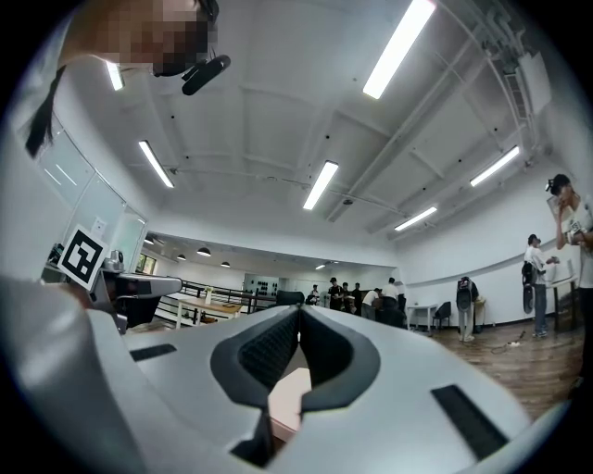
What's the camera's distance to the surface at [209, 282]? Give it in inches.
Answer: Its depth is about 192.8 inches.
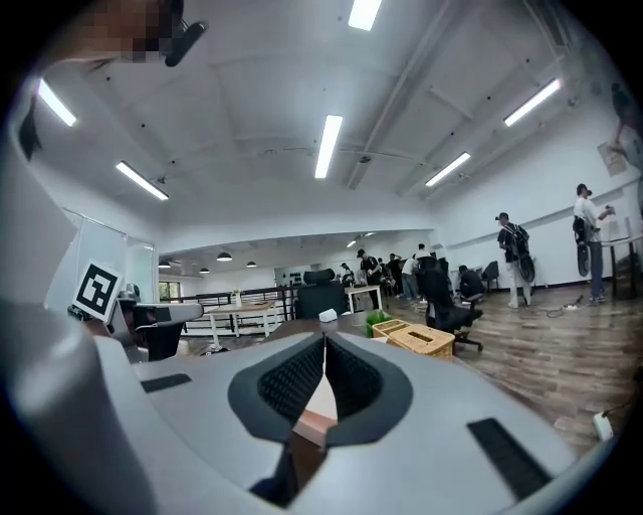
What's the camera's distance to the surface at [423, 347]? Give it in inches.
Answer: Its depth is about 12.7 inches.
